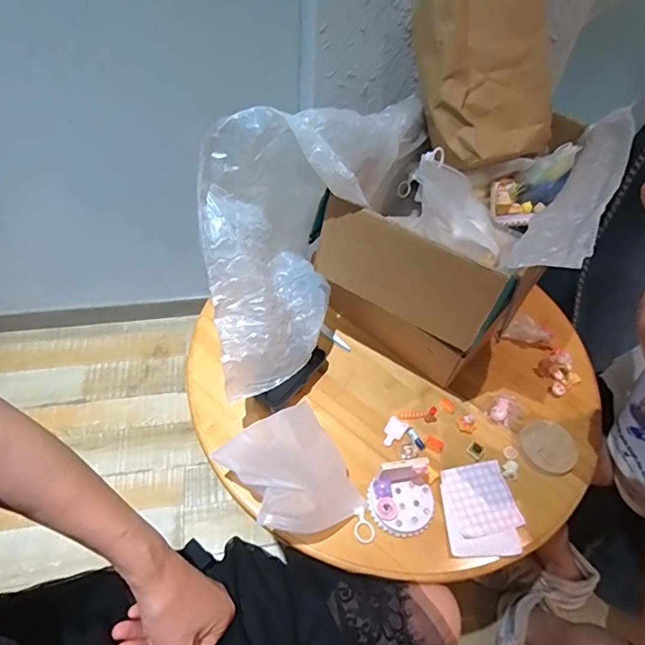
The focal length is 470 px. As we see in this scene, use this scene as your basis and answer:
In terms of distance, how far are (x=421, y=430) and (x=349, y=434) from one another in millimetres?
92

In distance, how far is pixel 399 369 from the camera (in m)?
0.664

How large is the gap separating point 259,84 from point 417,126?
1.188 feet

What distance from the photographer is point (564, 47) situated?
743 mm

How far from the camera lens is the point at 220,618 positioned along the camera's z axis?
0.414 metres

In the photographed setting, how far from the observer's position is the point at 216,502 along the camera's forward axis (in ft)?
3.336

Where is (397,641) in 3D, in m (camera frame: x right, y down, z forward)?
(0.075, 0.319, 0.468)

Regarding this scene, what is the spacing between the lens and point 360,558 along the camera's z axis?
509mm

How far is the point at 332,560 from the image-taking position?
505 mm

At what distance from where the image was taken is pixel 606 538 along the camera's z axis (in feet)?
2.641

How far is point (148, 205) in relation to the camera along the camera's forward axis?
87.7 cm

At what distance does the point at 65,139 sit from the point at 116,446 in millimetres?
716

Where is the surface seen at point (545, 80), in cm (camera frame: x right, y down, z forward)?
(28.3, -30.7, 59.4)

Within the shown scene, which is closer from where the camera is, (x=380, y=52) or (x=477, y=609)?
(x=380, y=52)

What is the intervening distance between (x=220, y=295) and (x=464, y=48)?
42.7cm

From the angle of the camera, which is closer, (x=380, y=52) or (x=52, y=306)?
(x=380, y=52)

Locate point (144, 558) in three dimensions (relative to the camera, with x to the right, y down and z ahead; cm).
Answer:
(-14.7, 19.6, 38.8)

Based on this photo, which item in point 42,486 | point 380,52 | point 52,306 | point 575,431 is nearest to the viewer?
point 42,486

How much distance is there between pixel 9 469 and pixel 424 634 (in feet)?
1.361

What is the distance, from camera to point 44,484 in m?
0.353

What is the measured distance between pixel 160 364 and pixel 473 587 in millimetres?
877

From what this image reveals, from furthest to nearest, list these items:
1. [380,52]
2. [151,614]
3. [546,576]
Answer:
1. [546,576]
2. [380,52]
3. [151,614]

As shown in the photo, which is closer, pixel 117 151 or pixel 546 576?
pixel 117 151
